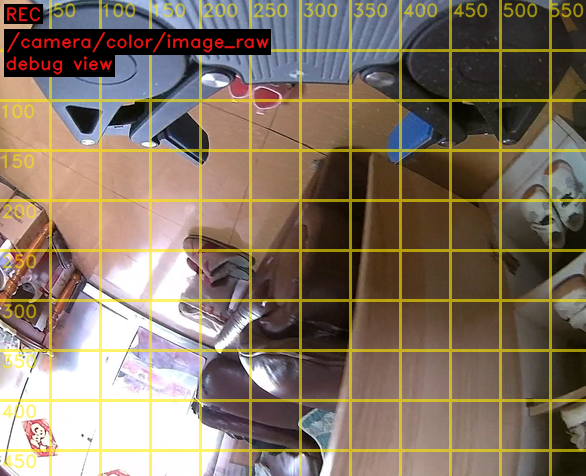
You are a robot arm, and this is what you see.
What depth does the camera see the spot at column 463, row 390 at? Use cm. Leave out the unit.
25.0
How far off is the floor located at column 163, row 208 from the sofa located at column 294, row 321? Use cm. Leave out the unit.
75.8
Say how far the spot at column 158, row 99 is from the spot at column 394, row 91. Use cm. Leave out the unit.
7.0
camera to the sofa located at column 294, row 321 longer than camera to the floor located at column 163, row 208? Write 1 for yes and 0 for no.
0
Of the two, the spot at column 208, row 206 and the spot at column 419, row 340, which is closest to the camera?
spot at column 419, row 340
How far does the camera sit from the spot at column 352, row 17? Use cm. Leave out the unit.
4.0
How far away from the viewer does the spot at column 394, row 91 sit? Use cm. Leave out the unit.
6.4
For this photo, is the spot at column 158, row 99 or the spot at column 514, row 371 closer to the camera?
spot at column 158, row 99
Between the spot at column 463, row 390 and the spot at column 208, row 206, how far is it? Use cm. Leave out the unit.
78.9
